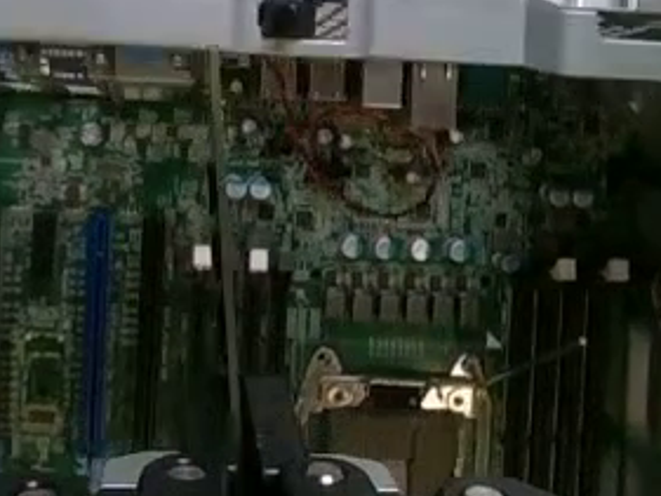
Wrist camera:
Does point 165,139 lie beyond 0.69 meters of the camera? No
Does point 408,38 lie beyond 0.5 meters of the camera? No
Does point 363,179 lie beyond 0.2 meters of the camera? Yes
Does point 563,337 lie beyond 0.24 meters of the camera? Yes
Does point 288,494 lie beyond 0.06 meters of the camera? Yes
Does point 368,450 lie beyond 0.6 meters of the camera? No
